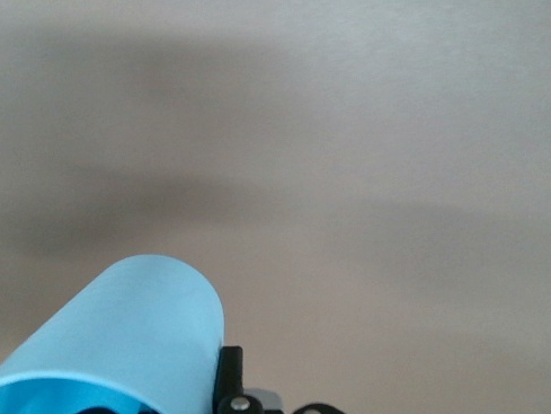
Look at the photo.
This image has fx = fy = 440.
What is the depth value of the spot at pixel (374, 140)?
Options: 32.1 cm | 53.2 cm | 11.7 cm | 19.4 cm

32.1 cm

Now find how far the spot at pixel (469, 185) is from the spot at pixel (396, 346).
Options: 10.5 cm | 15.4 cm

15.4 cm

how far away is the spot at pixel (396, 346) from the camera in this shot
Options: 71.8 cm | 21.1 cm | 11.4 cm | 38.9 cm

38.9 cm

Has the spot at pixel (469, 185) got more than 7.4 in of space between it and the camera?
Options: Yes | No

Yes

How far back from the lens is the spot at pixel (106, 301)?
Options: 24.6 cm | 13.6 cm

13.6 cm

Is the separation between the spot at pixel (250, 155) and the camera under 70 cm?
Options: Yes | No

Yes

